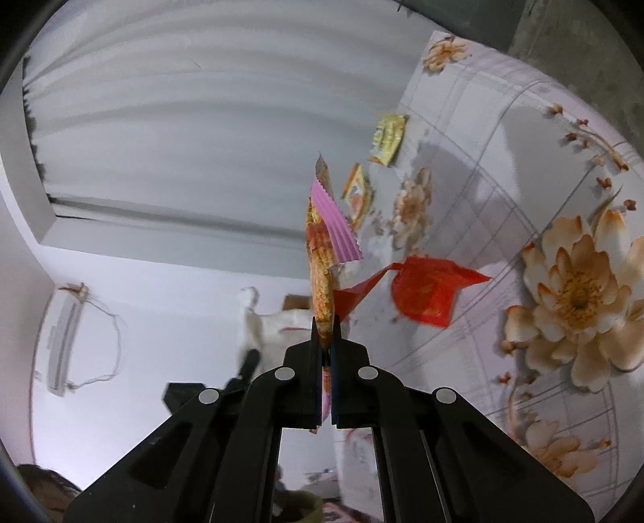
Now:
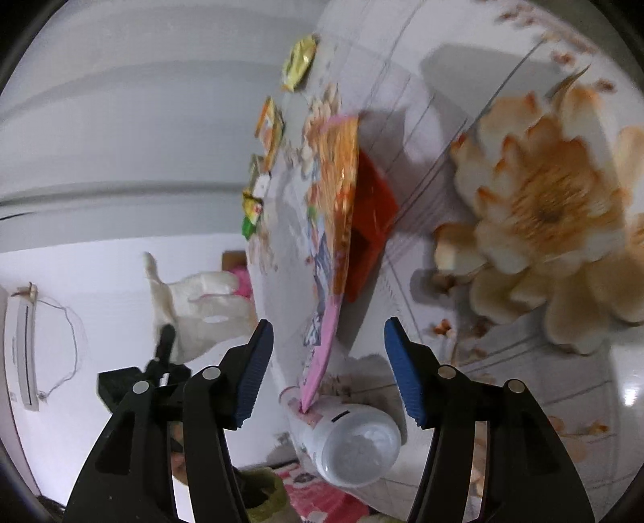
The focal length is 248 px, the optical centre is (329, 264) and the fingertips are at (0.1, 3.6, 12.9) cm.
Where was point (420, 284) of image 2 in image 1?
[492, 347]
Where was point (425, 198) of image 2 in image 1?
[501, 286]
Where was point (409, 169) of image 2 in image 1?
[491, 262]
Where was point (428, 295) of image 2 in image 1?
[497, 355]
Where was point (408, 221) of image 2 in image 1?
[488, 301]
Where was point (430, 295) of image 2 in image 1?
[498, 355]
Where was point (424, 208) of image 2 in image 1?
[500, 293]
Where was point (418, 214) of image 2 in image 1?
[495, 296]
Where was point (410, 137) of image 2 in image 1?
[494, 236]
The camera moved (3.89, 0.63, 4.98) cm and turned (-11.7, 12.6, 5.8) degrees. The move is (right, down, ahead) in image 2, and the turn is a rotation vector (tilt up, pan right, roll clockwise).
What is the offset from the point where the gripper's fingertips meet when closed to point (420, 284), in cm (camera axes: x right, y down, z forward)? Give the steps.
Same point in image 1: (492, 347)
Lens distortion: too large to triangulate
Estimated depth ≈ 12.5 cm
Right of the camera ≈ 4.8 cm
Down from the camera ≈ 1.0 cm
Offset = (right, down, depth) − fingertips = (4.8, 1.0, 12.5) − (0.1, 3.6, 12.9) = (4.7, -2.6, -0.4) cm
Between the fingers? no
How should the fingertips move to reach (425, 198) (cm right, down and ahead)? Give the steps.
Same point in image 1: (501, 286)
Lens distortion: too large to triangulate
Estimated depth ≈ 11.8 cm
Right of the camera ≈ 5.0 cm
Down from the camera ≈ -3.4 cm
Offset = (right, down, depth) − fingertips = (5.0, -3.4, 11.8) − (0.1, 3.6, 12.9) = (4.9, -7.0, -1.1) cm
Between the fingers? no
